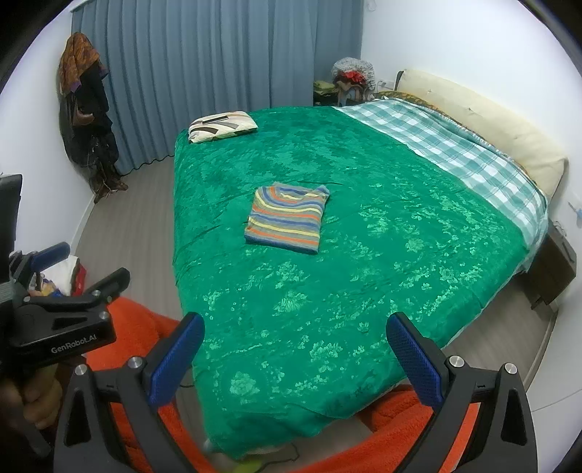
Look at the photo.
Prompt: Is the green bedspread at 346,284 or is the striped garment at 288,218 the farther one from the camera?
1) the green bedspread 2) the striped garment
Response: 2

Prompt: What's the range from the camera to point 255,328?
1) 0.407 m 2) 0.773 m
Response: 1

Prompt: Say whether point 363,292 sits closer to the lens than point 403,165 does.
1) Yes 2) No
Response: 1

Prompt: Camera-to-point 298,87 range?
1) 1.338 m 2) 1.955 m
Response: 2

